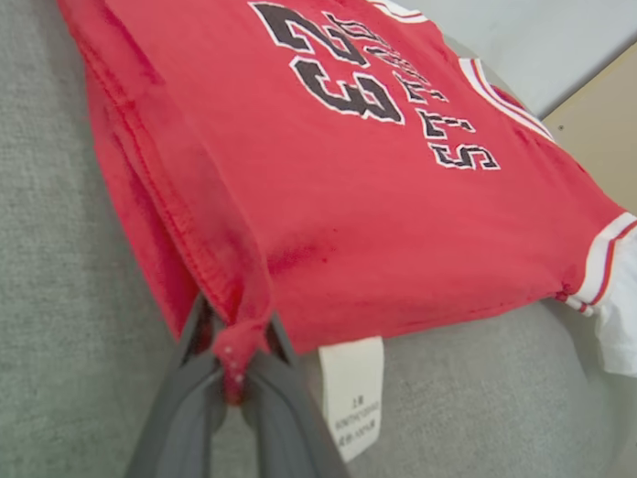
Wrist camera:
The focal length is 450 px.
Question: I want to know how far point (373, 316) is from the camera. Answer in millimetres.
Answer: Point (373, 316) sits about 158 millimetres away.

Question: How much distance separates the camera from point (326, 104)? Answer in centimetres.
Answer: It's 22.0 centimetres away.

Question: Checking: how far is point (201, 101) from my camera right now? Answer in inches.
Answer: Close to 6.2 inches.

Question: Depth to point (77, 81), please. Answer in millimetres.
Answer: I'd say 140 millimetres.

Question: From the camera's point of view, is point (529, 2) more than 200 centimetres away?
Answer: no

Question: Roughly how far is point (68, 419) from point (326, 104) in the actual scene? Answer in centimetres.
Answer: Somewhere around 17.5 centimetres.

